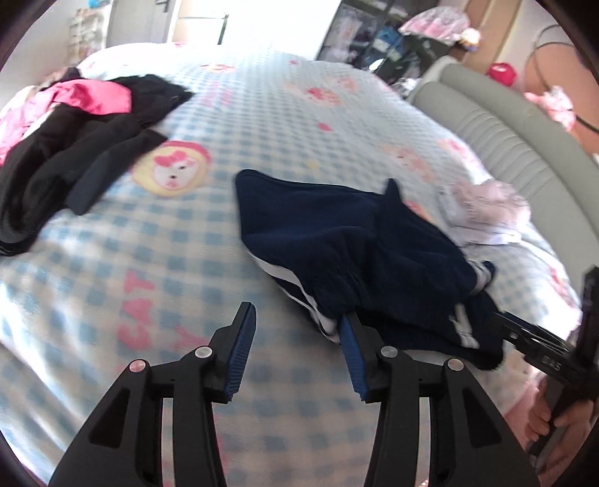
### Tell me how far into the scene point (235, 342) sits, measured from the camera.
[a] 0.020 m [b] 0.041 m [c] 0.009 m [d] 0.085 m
[d] 0.085 m

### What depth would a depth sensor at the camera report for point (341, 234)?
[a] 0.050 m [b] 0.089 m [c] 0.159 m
[c] 0.159 m

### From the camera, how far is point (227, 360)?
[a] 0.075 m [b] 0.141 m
[a] 0.075 m

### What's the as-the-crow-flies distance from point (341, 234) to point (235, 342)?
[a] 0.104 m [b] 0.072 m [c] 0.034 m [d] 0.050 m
[a] 0.104 m

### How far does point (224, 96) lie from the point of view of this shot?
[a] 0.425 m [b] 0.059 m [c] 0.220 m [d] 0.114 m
[a] 0.425 m

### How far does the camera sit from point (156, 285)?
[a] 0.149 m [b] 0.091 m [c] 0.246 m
[a] 0.149 m

